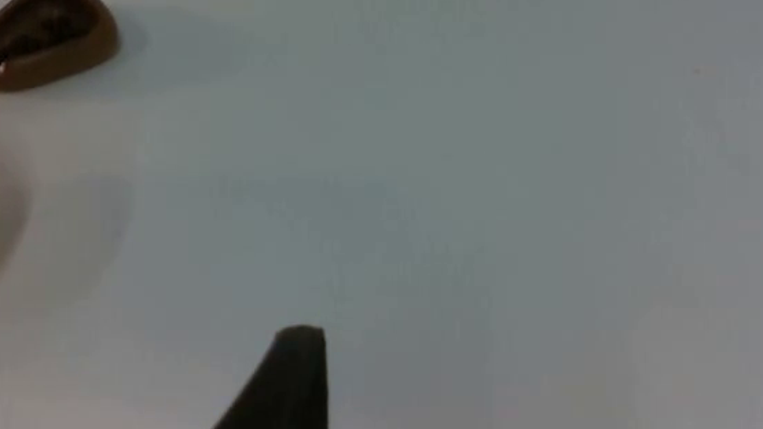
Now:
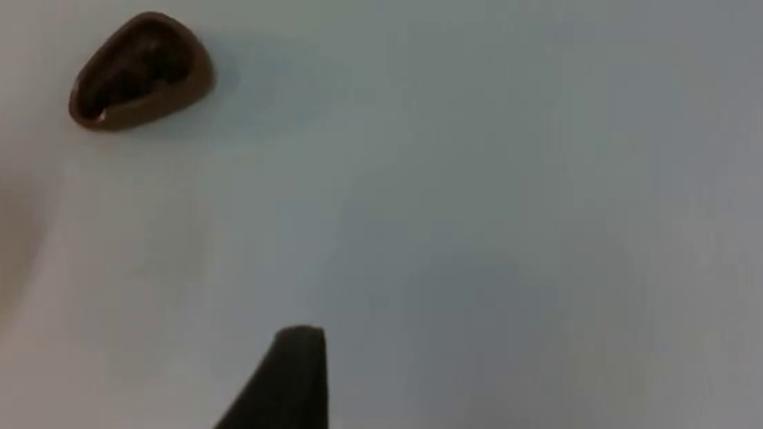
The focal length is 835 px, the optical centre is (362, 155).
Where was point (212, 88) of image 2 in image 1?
[118, 50]
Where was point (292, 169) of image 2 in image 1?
[202, 119]
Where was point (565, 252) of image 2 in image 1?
[481, 176]
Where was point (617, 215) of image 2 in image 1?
[530, 141]
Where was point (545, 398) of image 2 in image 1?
[467, 307]
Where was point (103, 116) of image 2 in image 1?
[2, 68]
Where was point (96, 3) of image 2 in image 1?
out of view
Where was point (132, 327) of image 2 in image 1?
[29, 270]
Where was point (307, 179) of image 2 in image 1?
[217, 126]
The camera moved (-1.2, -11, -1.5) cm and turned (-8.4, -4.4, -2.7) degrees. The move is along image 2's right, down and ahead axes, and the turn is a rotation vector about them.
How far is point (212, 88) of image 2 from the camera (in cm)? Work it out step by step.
Same point in image 1: (118, 50)
Lens distortion: small
Corrected for the turn = (118, 50) rotated by (8.4, 4.4, 2.7) degrees = (188, -84)
Parallax in y = -84 - 88 = -172 px
Pixels from centre = -84 - 155 = -239 px
Depth = (focal length · move down - pixels from centre · move ahead) / parallax = (835 · (-11) - (-239) · (-1.5)) / (-172) = (-9185 - 358.5) / (-172) = -9543.5 / (-172) = 55.5 cm
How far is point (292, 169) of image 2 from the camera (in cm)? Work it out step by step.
Same point in image 1: (202, 119)
Lens distortion: small
Corrected for the turn = (202, 119) rotated by (8.4, 4.4, 2.7) degrees = (270, -10)
Parallax in y = -10 - 169 = -179 px
Pixels from centre = -10 - 155 = -165 px
Depth = (focal length · move down - pixels from centre · move ahead) / parallax = (835 · (-11) - (-165) · (-1.5)) / (-179) = (-9185 - 247.5) / (-179) = -9432.5 / (-179) = 52.7 cm
